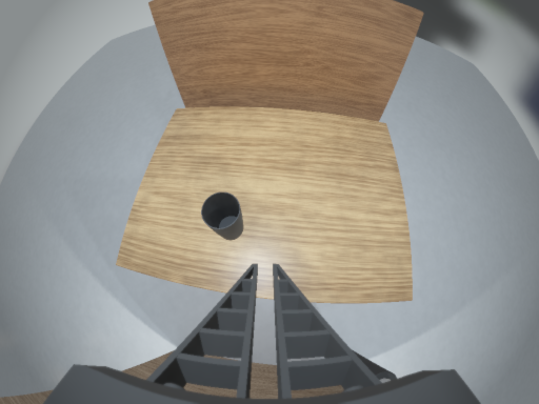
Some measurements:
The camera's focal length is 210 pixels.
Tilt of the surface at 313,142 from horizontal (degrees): 0 deg
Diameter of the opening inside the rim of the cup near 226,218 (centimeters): 8 cm
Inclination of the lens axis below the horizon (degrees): 65 deg
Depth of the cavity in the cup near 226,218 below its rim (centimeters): 11 cm
